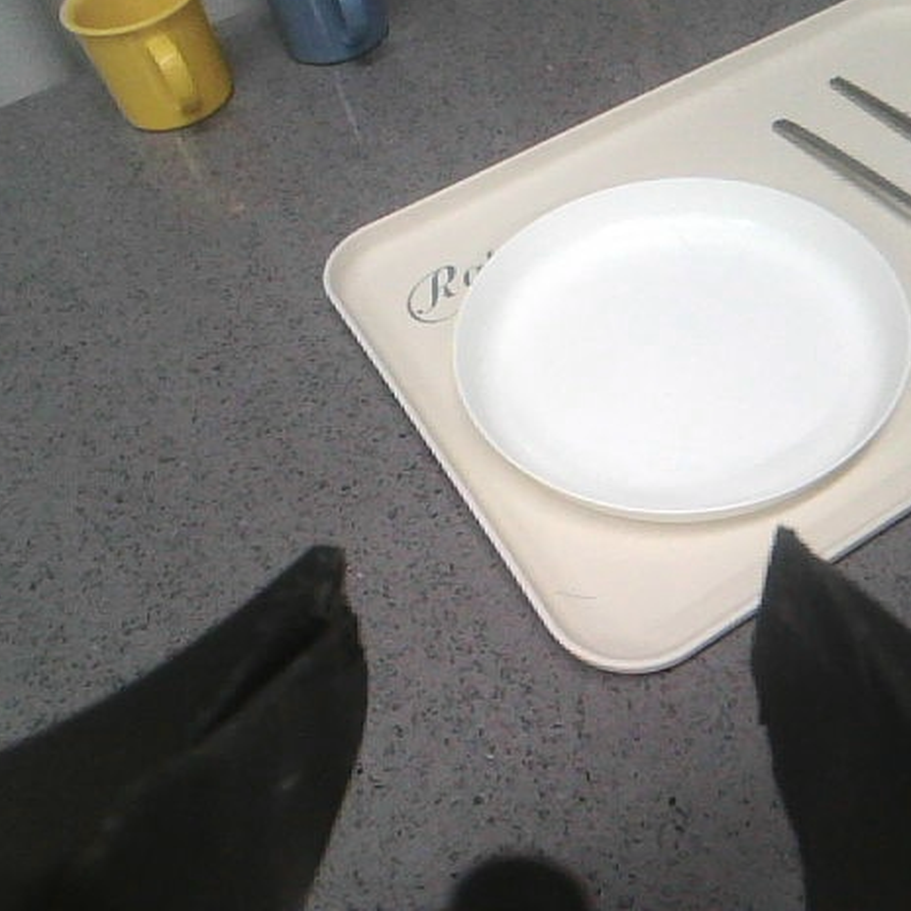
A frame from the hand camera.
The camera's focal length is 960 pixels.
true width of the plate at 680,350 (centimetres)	18
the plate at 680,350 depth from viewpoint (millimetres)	405
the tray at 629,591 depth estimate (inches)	13
